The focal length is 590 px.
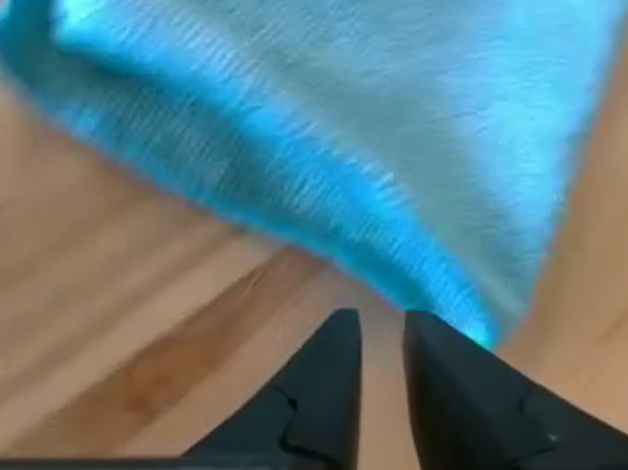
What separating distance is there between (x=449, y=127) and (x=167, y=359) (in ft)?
0.32

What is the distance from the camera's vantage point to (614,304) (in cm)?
20.4

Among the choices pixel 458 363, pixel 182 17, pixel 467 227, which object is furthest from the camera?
pixel 467 227

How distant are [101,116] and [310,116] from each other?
0.05m

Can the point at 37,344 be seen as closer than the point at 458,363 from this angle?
No

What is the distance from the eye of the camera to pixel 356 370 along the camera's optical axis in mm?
80

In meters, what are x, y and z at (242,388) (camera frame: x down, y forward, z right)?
(0.039, 0.150, -0.018)

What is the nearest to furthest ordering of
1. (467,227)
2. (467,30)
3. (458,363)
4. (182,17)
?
1. (458,363)
2. (182,17)
3. (467,227)
4. (467,30)

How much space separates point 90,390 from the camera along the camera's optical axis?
0.449 ft

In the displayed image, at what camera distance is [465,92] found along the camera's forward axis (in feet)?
0.56

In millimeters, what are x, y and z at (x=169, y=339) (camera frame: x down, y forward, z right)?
(25, 145, -35)

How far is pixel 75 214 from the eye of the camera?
14.1 centimetres

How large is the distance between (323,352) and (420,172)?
0.265 feet

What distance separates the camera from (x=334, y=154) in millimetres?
138

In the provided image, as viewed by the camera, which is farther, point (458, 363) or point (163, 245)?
point (163, 245)

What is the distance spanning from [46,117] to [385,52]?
89 mm

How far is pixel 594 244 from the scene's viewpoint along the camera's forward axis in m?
0.20

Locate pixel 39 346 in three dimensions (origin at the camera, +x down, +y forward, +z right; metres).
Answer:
(0.025, 0.134, -0.061)

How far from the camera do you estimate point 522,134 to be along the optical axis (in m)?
0.17

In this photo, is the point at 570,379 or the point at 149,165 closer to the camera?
the point at 149,165

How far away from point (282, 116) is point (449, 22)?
0.07 meters

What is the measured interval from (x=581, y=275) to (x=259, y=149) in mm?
125

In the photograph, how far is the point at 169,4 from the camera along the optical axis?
0.13 meters
